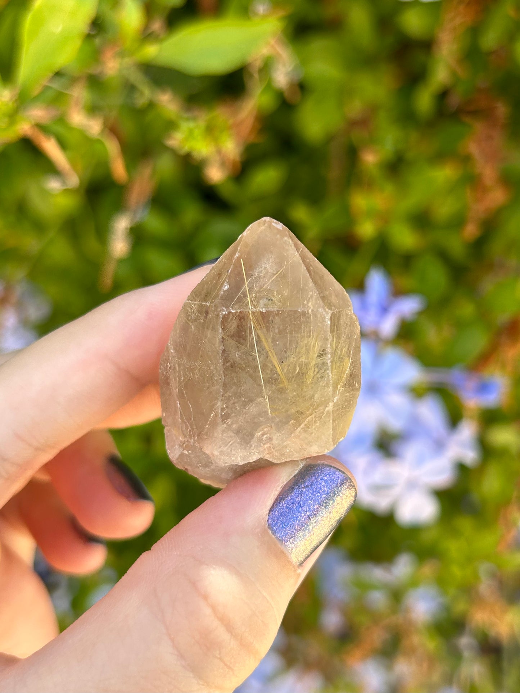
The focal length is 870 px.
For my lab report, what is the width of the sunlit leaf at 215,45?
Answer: 14 millimetres
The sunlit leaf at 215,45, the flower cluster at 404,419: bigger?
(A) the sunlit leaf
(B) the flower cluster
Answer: B
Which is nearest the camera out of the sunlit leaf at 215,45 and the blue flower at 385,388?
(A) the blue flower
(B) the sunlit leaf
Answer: B
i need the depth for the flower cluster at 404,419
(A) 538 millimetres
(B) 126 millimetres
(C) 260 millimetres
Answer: C
